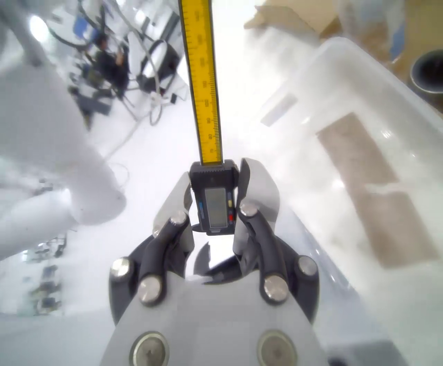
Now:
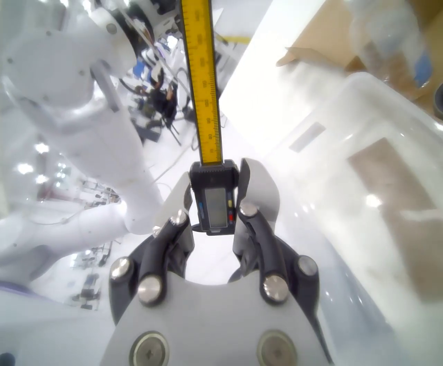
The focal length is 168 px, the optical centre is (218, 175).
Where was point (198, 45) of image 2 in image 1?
moved
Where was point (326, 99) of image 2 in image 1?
[297, 70]
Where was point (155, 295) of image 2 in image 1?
on the gripper
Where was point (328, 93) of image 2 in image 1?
[299, 62]
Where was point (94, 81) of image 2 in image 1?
[8, 28]
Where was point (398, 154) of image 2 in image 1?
[365, 129]
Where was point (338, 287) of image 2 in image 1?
hidden
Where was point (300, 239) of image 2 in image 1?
hidden
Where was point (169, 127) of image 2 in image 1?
[120, 98]
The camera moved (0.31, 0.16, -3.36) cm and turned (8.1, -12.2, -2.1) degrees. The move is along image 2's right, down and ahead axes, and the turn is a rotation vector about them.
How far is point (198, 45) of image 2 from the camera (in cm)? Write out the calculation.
In image 1: it moved, so can't triangulate
Depth by eye: about 8.5 cm
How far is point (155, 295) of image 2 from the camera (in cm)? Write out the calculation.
In image 1: it moves with the camera, so can't triangulate
Depth by eye: about 5.4 cm
